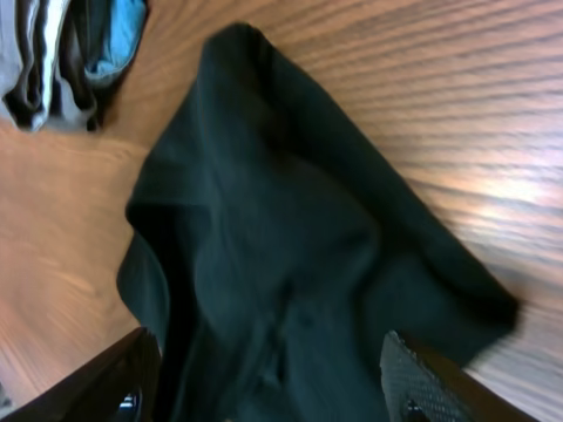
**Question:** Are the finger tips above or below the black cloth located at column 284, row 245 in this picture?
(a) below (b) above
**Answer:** a

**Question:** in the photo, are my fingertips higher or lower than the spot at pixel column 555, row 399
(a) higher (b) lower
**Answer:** a

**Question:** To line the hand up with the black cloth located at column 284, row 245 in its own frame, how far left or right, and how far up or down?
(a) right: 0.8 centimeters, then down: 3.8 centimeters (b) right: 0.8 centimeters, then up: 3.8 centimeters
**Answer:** a

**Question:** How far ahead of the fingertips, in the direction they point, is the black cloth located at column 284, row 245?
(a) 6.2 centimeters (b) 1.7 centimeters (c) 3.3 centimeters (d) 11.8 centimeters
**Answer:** d

